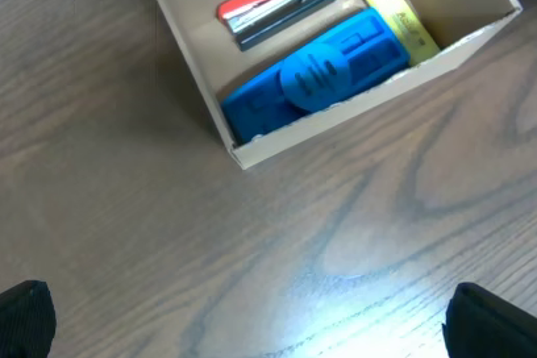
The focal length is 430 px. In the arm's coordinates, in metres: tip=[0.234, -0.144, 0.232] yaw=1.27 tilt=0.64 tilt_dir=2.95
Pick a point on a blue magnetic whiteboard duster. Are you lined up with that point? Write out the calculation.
Blue magnetic whiteboard duster: pixel (349, 61)
Going straight down, the gripper lands at: (268, 254)
Error right in the image: about 0.061 m
Error up in the image: about 0.145 m
Image right, in the arm's axes = (cos(yaw), sin(yaw)) = (cos(1.27), sin(1.27)) = (0.296, 0.955)
Image up, in the arm's axes = (-sin(yaw), cos(yaw)) = (-0.955, 0.296)
Move = error right * image right + error up * image up = 0.061 * (0.296, 0.955) + 0.145 * (-0.955, 0.296) = (-0.120, 0.101) m
Goal = tip + move = (0.234, -0.144) + (-0.120, 0.101) = (0.114, -0.043) m
Distance to move = sqrt((-0.120)^2 + 0.101^2) = 0.157 m
Lined up (within 0.02 m)? 0.157 >= 0.02, so no
